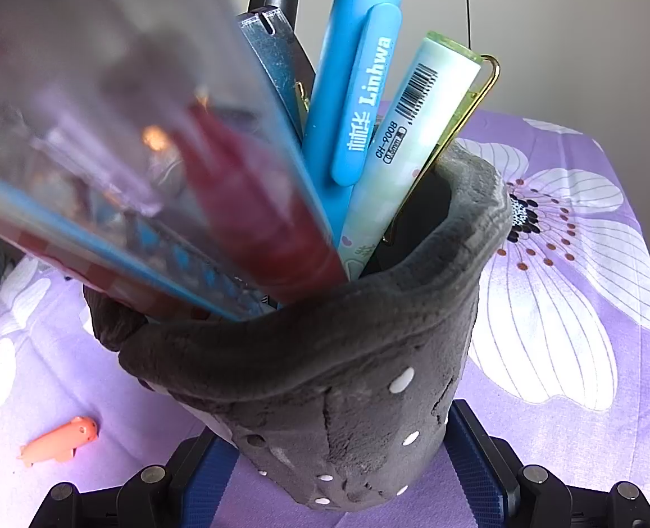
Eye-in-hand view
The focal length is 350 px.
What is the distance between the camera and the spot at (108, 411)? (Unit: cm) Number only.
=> 13.6
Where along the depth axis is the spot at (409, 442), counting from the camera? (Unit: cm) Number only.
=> 6.6
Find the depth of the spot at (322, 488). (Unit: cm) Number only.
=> 7.1
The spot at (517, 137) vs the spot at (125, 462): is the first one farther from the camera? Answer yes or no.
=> yes
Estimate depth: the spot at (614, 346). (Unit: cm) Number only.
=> 11.5
